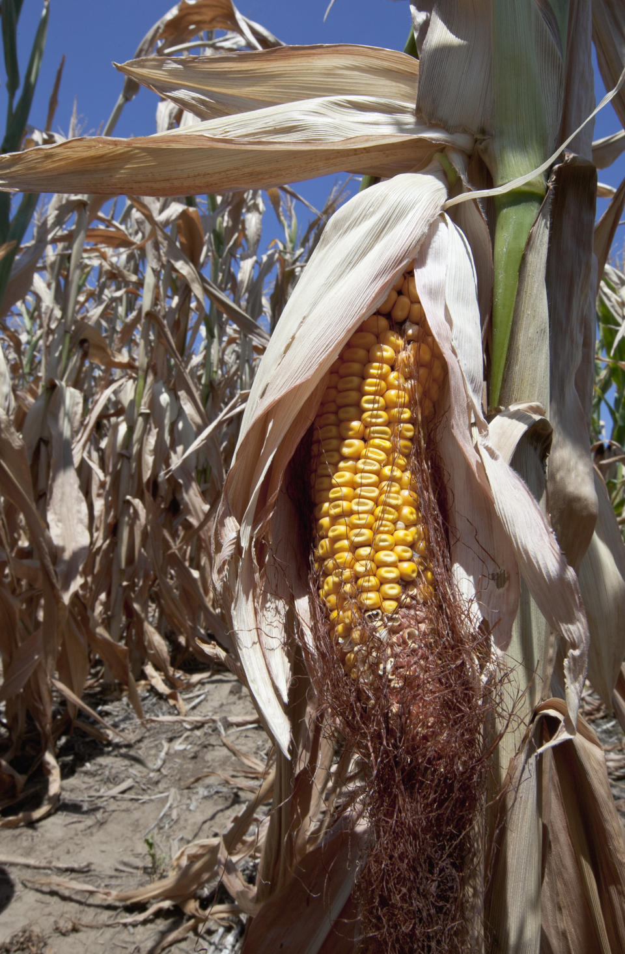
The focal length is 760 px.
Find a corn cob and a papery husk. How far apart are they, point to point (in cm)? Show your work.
Corn cob: pixel (373, 475), depth ≈ 25.2 cm
Papery husk: pixel (276, 78), depth ≈ 32.1 cm
Difference across the image ≈ 17.2 cm
Depth difference = 32.1 − 25.2 = 6.9 cm
Straight-line distance = √(difference across the image² + depth difference²) = √(17.2² + 6.9²) = 18.5 cm
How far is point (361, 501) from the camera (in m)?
0.249
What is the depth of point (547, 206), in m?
0.281
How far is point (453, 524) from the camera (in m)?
0.261
